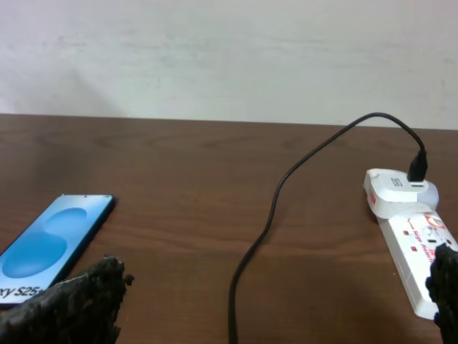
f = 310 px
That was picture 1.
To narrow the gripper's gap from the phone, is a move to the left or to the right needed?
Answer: left
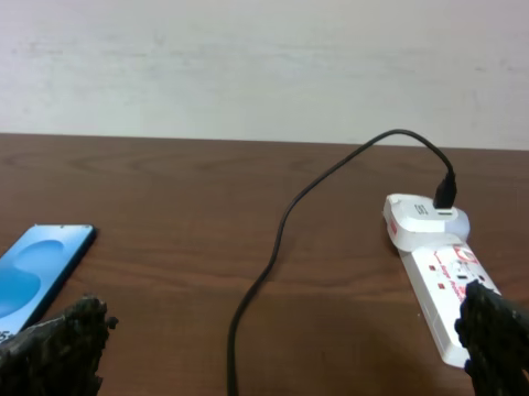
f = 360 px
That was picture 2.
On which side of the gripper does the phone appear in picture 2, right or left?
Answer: left
